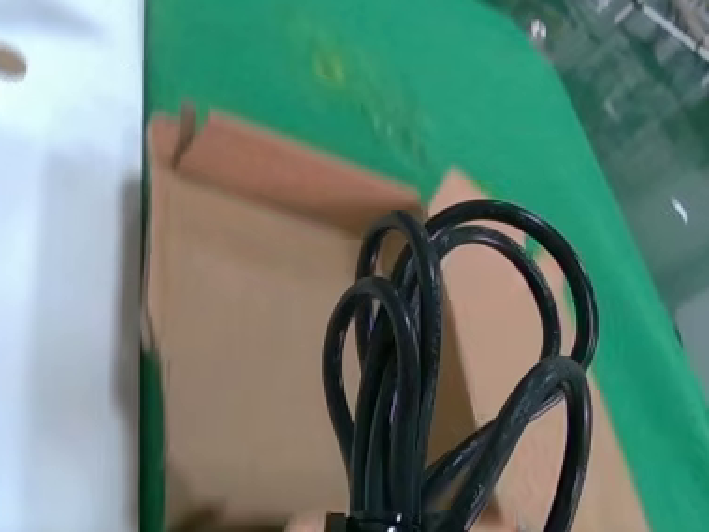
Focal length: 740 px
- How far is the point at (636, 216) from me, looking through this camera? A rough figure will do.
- About 311 cm
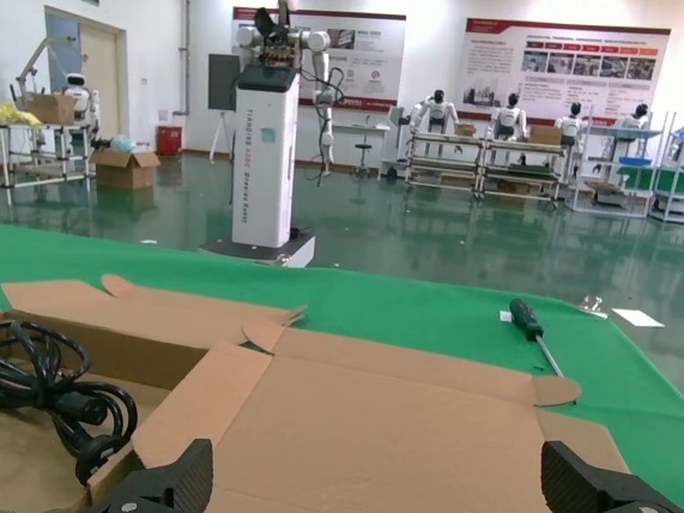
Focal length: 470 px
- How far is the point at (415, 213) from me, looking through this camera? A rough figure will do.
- About 496 cm
